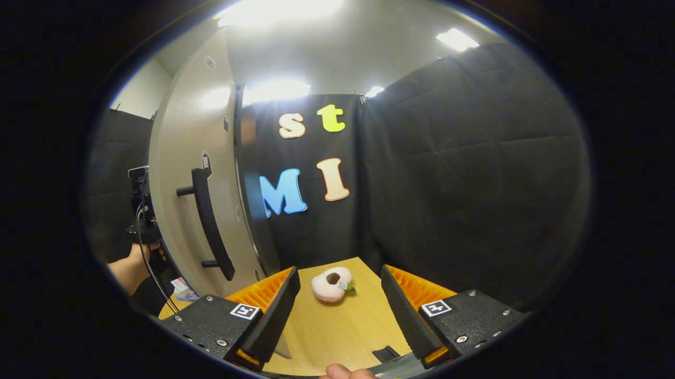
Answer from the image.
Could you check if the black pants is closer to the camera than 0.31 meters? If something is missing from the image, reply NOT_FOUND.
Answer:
NOT_FOUND
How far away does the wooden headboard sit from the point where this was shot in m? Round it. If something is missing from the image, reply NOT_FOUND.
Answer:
NOT_FOUND
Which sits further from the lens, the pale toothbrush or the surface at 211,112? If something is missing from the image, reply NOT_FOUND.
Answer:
NOT_FOUND
Is a pale doughnut-shaped plush toy in the frame?
Answer:
yes
